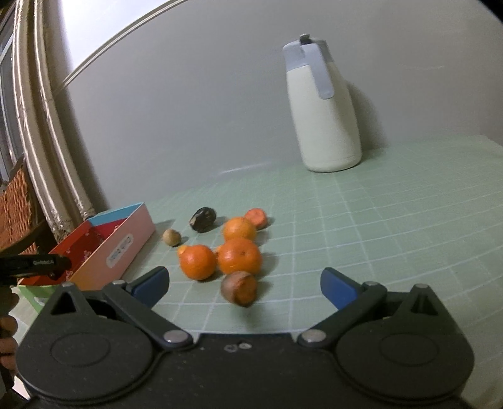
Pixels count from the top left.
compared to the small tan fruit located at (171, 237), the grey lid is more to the right in this shot.
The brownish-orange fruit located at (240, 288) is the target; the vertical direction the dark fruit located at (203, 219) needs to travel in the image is down.
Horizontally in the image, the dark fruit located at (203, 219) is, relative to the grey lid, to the left.
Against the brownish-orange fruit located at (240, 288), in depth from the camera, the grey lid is farther.
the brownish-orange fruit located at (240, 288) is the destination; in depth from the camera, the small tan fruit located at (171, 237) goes closer
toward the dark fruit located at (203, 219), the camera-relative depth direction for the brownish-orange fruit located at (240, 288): farther
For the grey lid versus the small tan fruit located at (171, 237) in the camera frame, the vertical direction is up.
